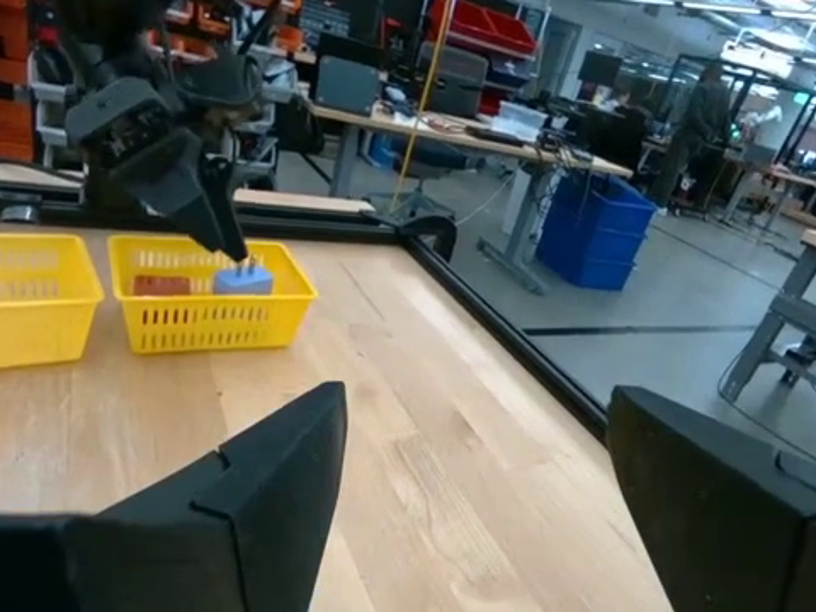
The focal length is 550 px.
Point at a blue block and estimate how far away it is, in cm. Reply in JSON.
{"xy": [250, 279], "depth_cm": 46.6}
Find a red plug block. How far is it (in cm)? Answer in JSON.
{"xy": [158, 283], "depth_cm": 48.5}
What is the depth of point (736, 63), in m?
4.557
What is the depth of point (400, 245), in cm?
77.8
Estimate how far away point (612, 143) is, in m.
4.119
